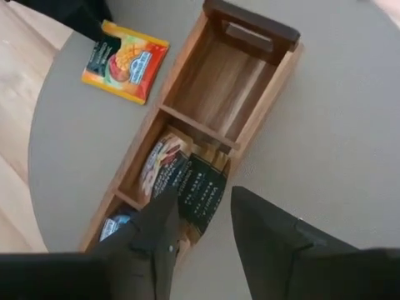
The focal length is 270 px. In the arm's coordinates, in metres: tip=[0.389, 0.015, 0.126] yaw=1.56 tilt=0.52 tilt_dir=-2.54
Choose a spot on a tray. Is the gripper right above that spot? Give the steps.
Tray: pixel (229, 83)
Going straight down, the gripper lands at: (241, 181)
Offset right in the image ≈ -0.008 m
Offset up in the image ≈ 0.085 m
Image right, in the arm's axes = (cos(yaw), sin(yaw)) = (cos(1.56), sin(1.56)) = (0.011, 1.000)
Image up, in the arm's axes = (-sin(yaw), cos(yaw)) = (-1.000, 0.011)
Move = offset right × image right + offset up × image up = -0.008 × (0.011, 1.000) + 0.085 × (-1.000, 0.011) = (-0.085, -0.007) m
New position = tip + move = (0.389, 0.015) + (-0.085, -0.007) = (0.304, 0.008) m
Length of the move = √((-0.085)² + (-0.007)²) = 0.085 m
Lined up (within 0.02 m)? 0.085 ≥ 0.02, so no
